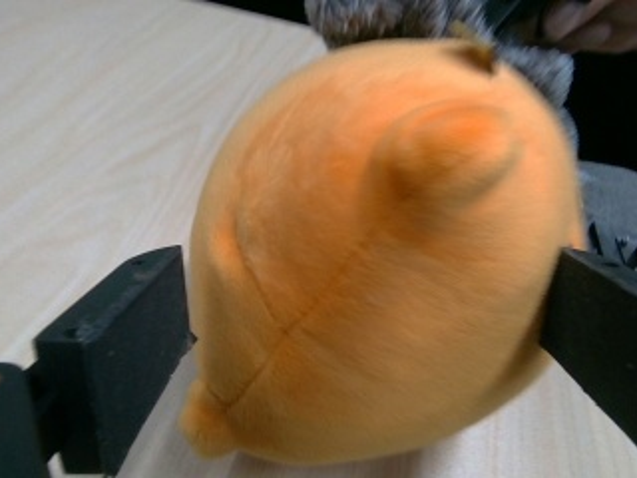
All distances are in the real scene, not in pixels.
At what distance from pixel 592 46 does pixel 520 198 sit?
0.661 feet

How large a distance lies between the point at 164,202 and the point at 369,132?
16.4cm

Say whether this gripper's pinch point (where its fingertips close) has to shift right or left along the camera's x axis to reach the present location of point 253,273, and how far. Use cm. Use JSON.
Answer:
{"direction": "left", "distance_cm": 2.4}

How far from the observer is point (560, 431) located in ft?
0.514

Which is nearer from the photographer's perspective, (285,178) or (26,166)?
(285,178)

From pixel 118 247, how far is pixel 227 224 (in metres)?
0.128

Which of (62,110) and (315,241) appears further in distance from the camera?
(62,110)

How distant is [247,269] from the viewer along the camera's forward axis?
0.267ft

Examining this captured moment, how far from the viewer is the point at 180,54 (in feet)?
1.113

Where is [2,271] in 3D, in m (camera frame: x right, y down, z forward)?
(-0.127, 0.013, 0.176)

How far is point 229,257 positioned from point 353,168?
29 mm

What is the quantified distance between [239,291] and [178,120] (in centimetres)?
22.0

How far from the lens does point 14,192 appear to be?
20.9 cm

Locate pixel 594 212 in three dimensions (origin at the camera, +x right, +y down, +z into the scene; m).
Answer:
(0.913, -0.089, 1.404)

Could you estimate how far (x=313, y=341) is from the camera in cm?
7.7

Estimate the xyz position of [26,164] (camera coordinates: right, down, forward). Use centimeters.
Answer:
(-15.0, -3.8, 22.4)

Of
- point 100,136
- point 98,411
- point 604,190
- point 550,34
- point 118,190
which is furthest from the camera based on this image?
point 604,190

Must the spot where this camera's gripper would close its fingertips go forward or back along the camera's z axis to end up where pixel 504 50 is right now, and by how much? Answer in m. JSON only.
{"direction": "forward", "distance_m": 0.044}

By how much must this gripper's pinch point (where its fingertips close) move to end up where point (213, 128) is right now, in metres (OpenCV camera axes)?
(-0.077, -0.077, 0.158)

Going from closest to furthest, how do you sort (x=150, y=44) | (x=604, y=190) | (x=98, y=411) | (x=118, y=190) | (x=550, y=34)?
1. (x=98, y=411)
2. (x=550, y=34)
3. (x=118, y=190)
4. (x=150, y=44)
5. (x=604, y=190)

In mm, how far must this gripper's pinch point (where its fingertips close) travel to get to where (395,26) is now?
80

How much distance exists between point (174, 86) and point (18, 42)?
12.4 centimetres

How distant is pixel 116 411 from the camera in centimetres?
6.6

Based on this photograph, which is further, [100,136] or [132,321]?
[100,136]

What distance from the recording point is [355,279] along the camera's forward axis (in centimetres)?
7.6

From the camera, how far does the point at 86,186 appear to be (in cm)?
21.8

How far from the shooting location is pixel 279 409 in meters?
0.081
